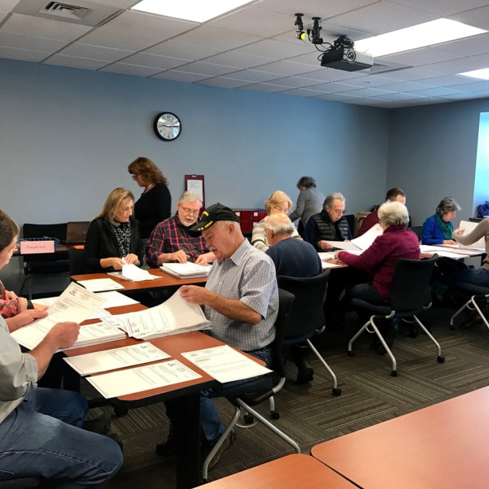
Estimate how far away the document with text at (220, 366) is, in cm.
189.0
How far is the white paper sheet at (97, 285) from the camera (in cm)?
322.9
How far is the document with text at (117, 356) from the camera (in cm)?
190.2
